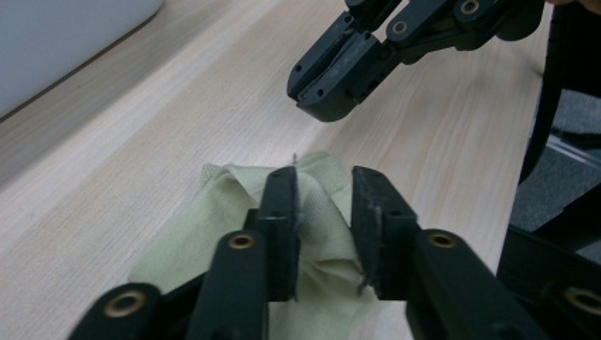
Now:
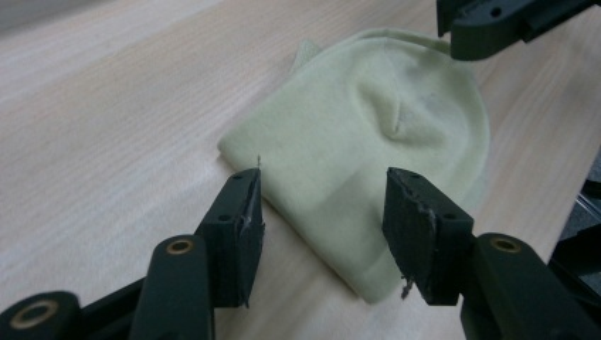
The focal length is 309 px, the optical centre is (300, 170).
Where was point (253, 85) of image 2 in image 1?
[175, 210]
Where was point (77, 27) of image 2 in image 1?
[2, 204]
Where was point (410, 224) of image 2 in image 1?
on the gripper
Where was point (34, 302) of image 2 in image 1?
on the gripper
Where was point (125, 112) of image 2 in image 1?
[58, 276]
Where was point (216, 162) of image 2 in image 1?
hidden
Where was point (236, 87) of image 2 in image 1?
[159, 217]
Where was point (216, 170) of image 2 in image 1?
hidden
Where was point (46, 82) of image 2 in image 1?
out of view
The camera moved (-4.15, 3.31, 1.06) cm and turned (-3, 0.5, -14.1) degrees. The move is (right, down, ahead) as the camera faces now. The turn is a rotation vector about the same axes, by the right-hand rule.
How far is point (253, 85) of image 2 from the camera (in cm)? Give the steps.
Match in image 1: (175, 210)
Lens distortion: small
Corrected for the turn = (175, 210) rotated by (3, -0.5, 14.1) degrees = (168, 162)
Shift in x = 168 - 253 = -85 px
Pixels from centre = 168 - 300 = -132 px
Depth = (focal length * move right - pixels from centre * move ahead) / shift = (309 * (-4.15) - (-132) * 1.06) / (-85) = (-1282.35 - (-139.92)) / (-85) = -1142.43 / (-85) = 13.4 cm
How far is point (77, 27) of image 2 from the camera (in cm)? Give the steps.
Match in image 1: (2, 204)
Lens distortion: small
Corrected for the turn = (2, 204) rotated by (3, -0.5, 14.1) degrees = (-1, 114)
Shift in y = 114 - 27 = 87 px
Pixels from centre = 114 - 170 = -56 px
Depth = (focal length * move down - pixels from centre * move ahead) / shift = (309 * 3.31 - (-56) * 1.06) / 87 = (1022.79 - (-59.36)) / 87 = 1082.15 / 87 = 12.4 cm
